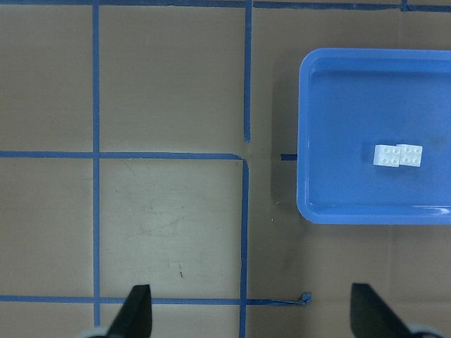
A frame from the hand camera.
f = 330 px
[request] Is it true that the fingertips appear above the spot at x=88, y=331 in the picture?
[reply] Yes.
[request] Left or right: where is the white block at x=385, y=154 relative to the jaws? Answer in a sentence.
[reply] Relative to the gripper, the white block at x=385, y=154 is on the right.
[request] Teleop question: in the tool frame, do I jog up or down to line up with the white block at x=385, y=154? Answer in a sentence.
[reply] For pointing at the white block at x=385, y=154, the required vertical shift in the gripper's own frame is up.
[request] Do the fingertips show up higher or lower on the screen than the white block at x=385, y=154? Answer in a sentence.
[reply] In the photo, the fingertips appear lower than the white block at x=385, y=154.
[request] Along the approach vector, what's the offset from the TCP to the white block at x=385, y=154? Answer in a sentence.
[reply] The forward distance from the fingertips along the approach axis to the white block at x=385, y=154 is 353mm.
